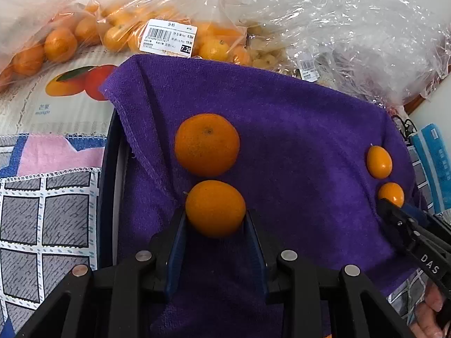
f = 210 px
- the large orange near column 206, row 141 width estimate: 40 millimetres
- width of the small orange near column 215, row 208 in scene: 31 millimetres
